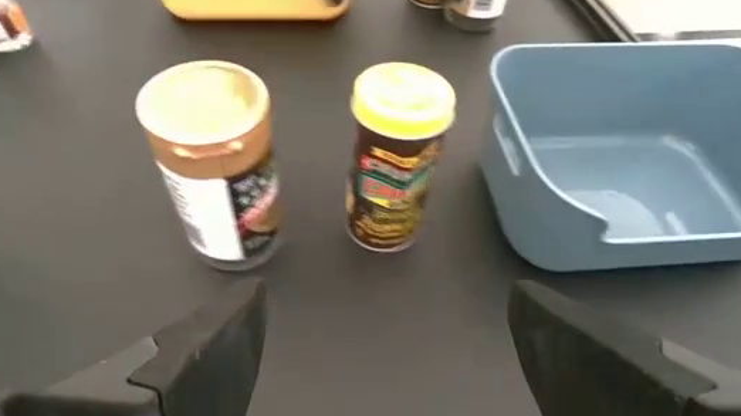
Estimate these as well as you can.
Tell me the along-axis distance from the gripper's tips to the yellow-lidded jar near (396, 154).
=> 13.0cm from the fingertips.
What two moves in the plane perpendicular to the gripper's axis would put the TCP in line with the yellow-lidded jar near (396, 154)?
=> I'd say 1.4cm right and 0.6cm up.
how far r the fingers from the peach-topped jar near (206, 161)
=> My estimate: 12.5cm.
